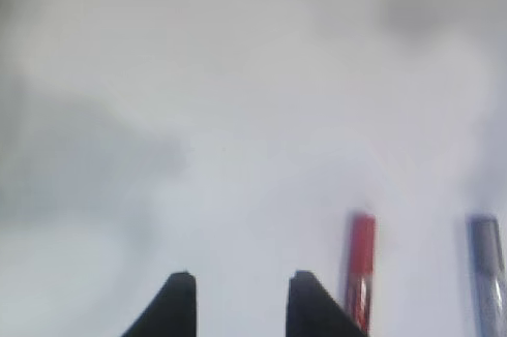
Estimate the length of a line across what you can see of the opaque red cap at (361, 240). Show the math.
Real span ≈ 3.2 cm
Edge pixels: (360, 274), (363, 214)
Apparent span = √((363 - 360)² + (274 - 214)²) = 60 px
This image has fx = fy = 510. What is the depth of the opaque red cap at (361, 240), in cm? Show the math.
Depth = focal length · real span / apparent span = 510 · 3.2 / 60 = 27.2 cm
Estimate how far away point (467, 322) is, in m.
0.288
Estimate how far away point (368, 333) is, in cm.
28.0
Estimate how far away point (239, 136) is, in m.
0.278
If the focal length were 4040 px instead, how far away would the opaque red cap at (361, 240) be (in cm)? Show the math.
Depth = focal length · real span / apparent span = 4040 · 3.2 / 60 = 215.5 cm
